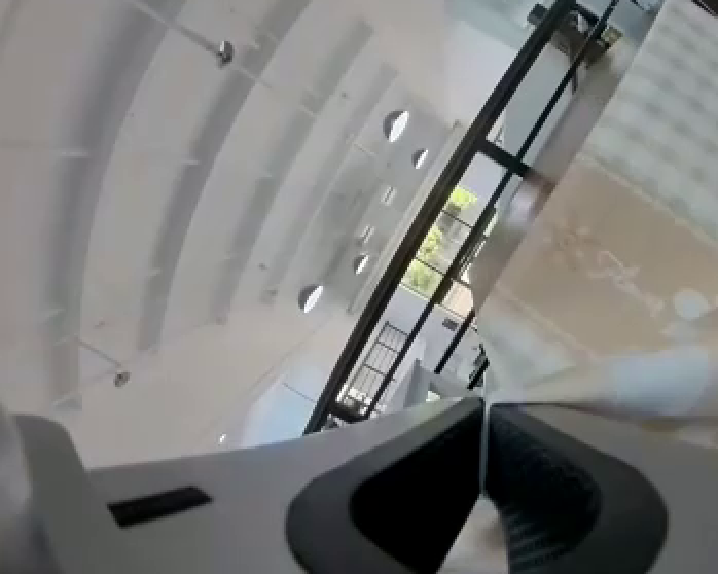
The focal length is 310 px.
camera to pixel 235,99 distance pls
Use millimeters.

3173 millimeters

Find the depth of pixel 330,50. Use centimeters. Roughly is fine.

357 centimeters

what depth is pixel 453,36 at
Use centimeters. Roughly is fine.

304 centimeters

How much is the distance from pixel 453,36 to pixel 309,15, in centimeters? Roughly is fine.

177 centimeters

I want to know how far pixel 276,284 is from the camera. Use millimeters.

5569 millimeters

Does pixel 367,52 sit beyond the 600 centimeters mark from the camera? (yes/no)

No

